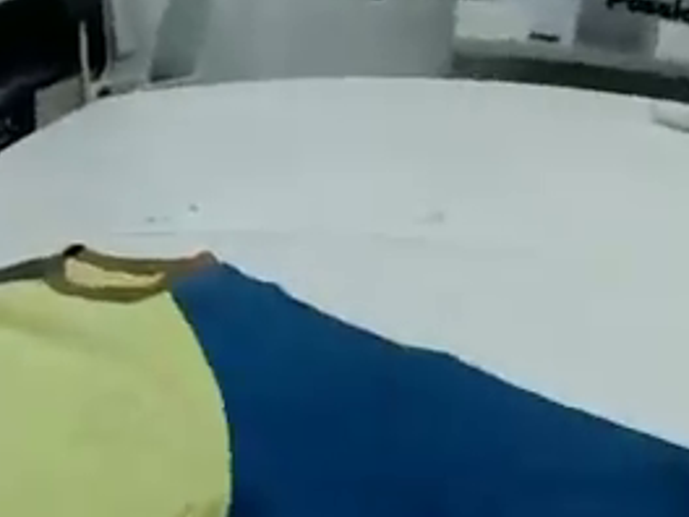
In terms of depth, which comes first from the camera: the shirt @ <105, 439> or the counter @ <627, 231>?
The shirt is in front.

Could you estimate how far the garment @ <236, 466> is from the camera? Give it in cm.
Roughly 20.8 cm.

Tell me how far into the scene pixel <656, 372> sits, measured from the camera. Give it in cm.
23.9 cm, roughly.

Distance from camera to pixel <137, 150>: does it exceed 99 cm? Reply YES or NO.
NO.

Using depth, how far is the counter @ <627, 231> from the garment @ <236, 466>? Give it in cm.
Around 32.6 cm, point to point.

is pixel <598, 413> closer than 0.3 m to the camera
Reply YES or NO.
YES.

